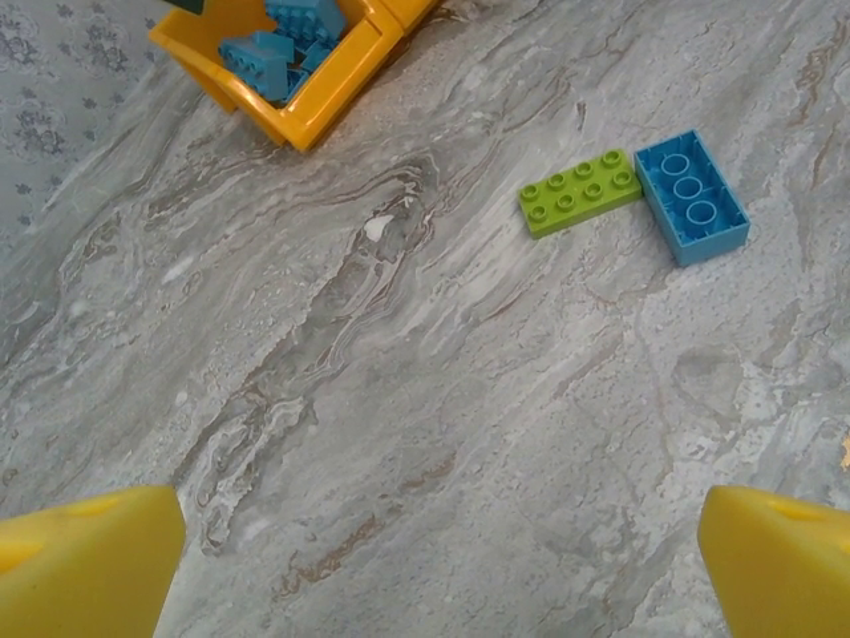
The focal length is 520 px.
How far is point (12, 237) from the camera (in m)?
0.546
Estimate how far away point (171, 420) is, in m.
0.354
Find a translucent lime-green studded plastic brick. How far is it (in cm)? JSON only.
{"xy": [600, 185], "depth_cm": 28.5}
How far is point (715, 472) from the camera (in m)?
0.223
